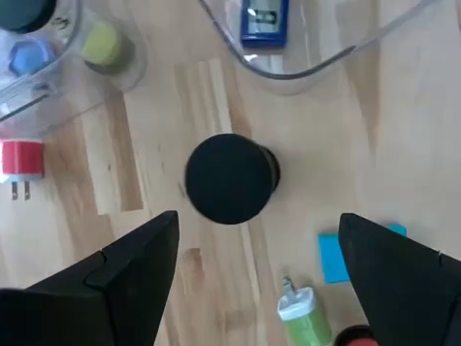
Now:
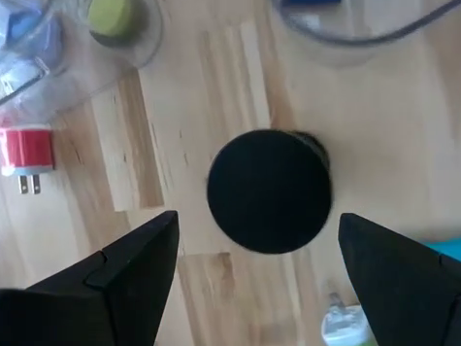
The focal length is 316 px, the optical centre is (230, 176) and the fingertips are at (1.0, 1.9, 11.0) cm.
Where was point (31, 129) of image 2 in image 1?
[25, 141]
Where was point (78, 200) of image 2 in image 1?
[63, 205]
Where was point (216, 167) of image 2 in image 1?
[191, 166]
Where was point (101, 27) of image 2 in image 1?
[94, 58]
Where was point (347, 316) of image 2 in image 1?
[298, 295]
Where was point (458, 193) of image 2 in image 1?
[377, 192]
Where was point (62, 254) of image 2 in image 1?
[46, 256]
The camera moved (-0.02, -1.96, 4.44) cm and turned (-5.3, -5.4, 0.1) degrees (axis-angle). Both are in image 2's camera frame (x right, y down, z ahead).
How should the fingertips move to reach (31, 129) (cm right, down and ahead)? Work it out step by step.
Same point in image 1: (25, 141)
Lens distortion: small
With the camera's turn undone = (25, 141) rotated by (5.3, 5.4, -0.1) degrees = (62, 114)
Disparity in x = 62 - 31 = 31 px
Pixels from centre = 62 - 230 = -168 px
Depth = (focal length * move right - pixels from centre * move ahead) / disparity = (316 * (-0.02) - (-168) * 4.44) / 31 = (-6.32 - (-745.92)) / 31 = 739.6 / 31 = 23.9 cm
Right of the camera: about -15.2 cm
Down from the camera: about -3.6 cm
From the fingertips = (right, down, depth) - fingertips = (-15.2, -3.6, 23.9) - (1.0, 1.9, 11.0) = (-16.2, -5.5, 12.9) cm
If I closed now, would that point be between the fingertips? no
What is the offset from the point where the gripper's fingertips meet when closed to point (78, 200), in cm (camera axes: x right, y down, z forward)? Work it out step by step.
Same point in image 1: (63, 205)
Lens distortion: small
With the camera's turn undone = (63, 205) rotated by (5.3, 5.4, -0.1) degrees = (100, 175)
Disparity in y = 175 - 200 = -25 px
Pixels from centre = 175 - 176 = -1 px
Depth = (focal length * move down - pixels from centre * move ahead) / disparity = (316 * (-1.96) - (-1) * 4.44) / (-25) = (-619.36 - (-4.44)) / (-25) = -614.92 / (-25) = 24.6 cm
Right of the camera: about -12.0 cm
Down from the camera: about 1.9 cm
From the fingertips = (right, down, depth) - fingertips = (-12.0, 1.9, 24.6) - (1.0, 1.9, 11.0) = (-13.0, 0.0, 13.6) cm
If I closed now, would that point be between the fingertips? no
